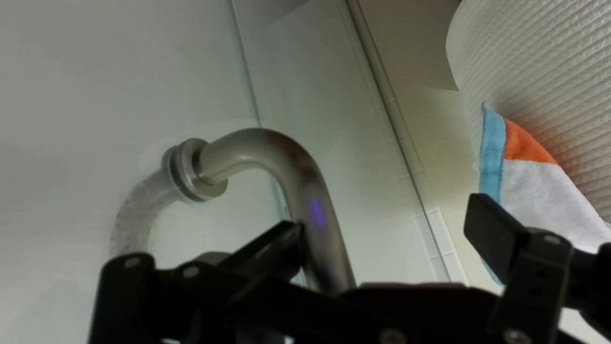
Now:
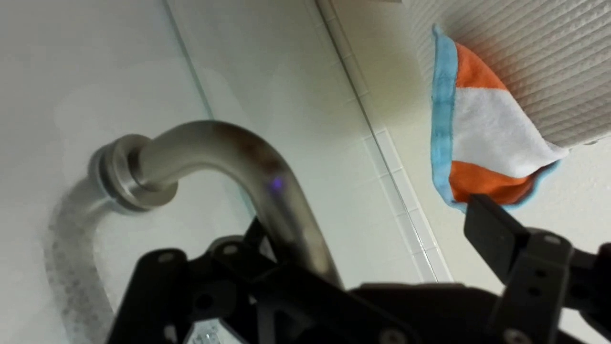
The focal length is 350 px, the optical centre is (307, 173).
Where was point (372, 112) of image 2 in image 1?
[425, 190]
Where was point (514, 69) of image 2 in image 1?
[566, 147]
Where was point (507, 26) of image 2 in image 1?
[557, 106]
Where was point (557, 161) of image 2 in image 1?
out of view
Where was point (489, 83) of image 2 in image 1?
[539, 157]
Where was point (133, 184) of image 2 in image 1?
[194, 176]
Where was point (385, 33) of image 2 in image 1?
[443, 117]
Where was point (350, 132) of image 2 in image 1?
[400, 208]
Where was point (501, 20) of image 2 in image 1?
[551, 100]
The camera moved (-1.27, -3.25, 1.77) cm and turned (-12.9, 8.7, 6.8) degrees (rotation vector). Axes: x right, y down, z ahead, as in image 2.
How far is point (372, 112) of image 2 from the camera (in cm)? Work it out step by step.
Same point in image 1: (425, 190)
Lens distortion: small
With the camera's turn undone = (425, 190) rotated by (12.9, -8.7, -6.8) degrees = (366, 101)
Parallax in y = 101 - 112 = -11 px
Pixels from centre = 101 - 173 = -72 px
Depth = (focal length * move down - pixels from centre * move ahead) / parallax = (350 * (-3.25) - (-72) * 1.77) / (-11) = (-1137.5 - (-127.44)) / (-11) = -1010.06 / (-11) = 91.8 cm
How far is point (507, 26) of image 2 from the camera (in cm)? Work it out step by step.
Same point in image 1: (557, 106)
Lens distortion: small
With the camera's turn undone = (557, 106) rotated by (12.9, -8.7, -6.8) degrees = (486, 3)
Parallax in y = 3 - 26 = -23 px
Pixels from centre = 3 - 173 = -170 px
Depth = (focal length * move down - pixels from centre * move ahead) / parallax = (350 * (-3.25) - (-170) * 1.77) / (-23) = (-1137.5 - (-300.9)) / (-23) = -836.6 / (-23) = 36.4 cm
